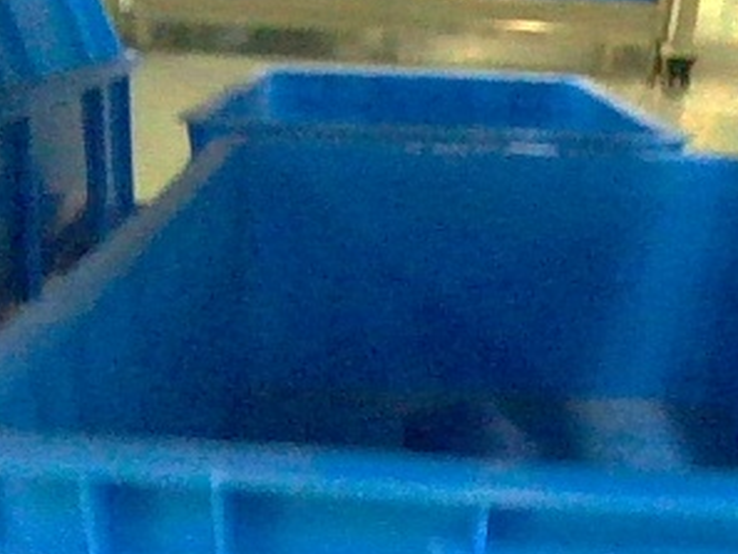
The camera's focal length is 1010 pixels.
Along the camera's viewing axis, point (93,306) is 12 inches out.
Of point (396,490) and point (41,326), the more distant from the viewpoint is point (41,326).
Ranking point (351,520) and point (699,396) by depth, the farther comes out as point (699,396).
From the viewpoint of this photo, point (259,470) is 7 inches away.
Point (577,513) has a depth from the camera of 8 inches.
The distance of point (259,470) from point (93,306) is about 5 inches.
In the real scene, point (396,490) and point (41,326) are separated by 5 inches, point to point.
